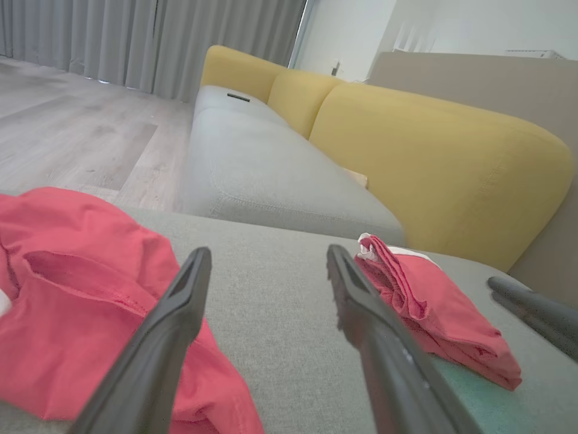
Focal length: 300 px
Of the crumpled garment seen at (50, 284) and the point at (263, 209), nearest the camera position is the crumpled garment seen at (50, 284).
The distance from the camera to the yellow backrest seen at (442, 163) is 82 centimetres.
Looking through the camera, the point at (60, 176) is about 107 centimetres away.
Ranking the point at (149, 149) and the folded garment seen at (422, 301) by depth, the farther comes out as the point at (149, 149).
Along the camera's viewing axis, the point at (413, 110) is 99 centimetres out.
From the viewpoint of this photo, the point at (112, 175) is 123 centimetres away.
